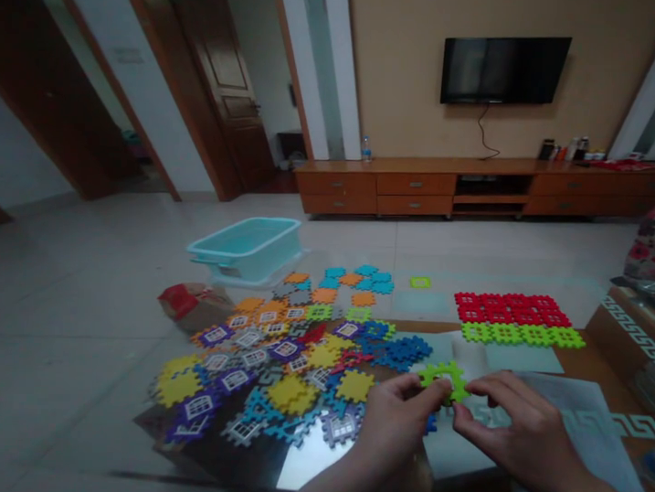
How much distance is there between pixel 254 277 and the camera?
0.75m

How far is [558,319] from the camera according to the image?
0.49 meters

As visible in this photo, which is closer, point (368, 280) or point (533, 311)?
point (533, 311)

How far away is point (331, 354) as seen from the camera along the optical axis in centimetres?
52.4

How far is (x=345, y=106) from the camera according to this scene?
1857 mm

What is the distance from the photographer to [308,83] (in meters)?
1.83

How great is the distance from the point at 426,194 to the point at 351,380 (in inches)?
60.72

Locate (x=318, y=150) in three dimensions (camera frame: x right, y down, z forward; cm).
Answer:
(-5.2, -93.0, 214.6)

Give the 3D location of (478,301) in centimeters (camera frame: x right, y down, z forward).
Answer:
(33.7, 16.6, 58.1)

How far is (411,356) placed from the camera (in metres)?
0.48

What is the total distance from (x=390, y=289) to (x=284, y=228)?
364mm

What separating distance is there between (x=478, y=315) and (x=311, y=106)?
6.636ft

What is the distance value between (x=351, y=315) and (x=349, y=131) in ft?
6.06

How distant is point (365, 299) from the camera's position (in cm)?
65.4

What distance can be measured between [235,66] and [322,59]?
130.8 cm

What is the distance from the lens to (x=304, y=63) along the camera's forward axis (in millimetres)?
1738

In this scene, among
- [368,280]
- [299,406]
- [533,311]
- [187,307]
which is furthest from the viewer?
[187,307]

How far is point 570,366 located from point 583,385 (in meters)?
0.08

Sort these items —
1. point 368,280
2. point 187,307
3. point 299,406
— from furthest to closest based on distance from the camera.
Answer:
point 187,307 → point 368,280 → point 299,406

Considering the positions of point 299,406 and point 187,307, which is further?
point 187,307

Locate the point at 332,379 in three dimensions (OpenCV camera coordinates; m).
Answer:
(0.012, 0.283, 0.474)

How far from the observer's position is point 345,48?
1624mm
